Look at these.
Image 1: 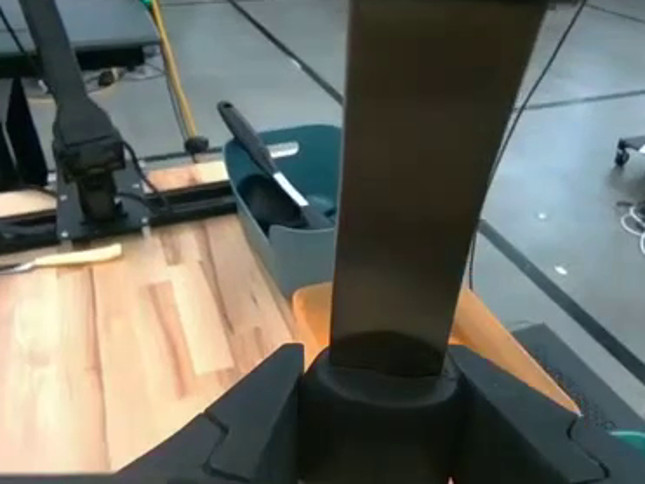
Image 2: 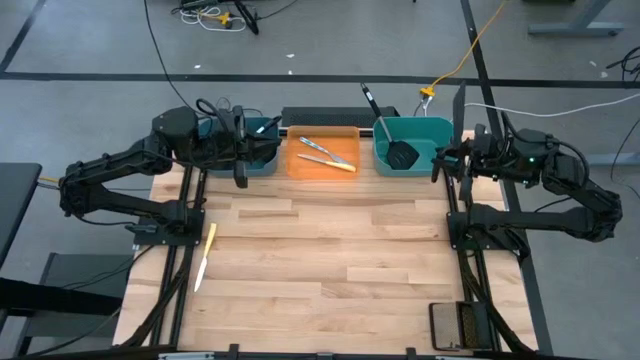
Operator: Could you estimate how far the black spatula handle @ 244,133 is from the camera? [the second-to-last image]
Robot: ~30.8 in
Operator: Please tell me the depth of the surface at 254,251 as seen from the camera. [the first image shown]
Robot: ~30.6 in
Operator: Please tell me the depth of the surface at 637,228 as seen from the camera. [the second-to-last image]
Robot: ~95.6 in
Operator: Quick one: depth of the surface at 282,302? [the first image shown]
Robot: ~27.2 in
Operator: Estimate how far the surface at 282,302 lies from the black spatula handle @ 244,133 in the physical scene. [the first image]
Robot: ~9.7 in
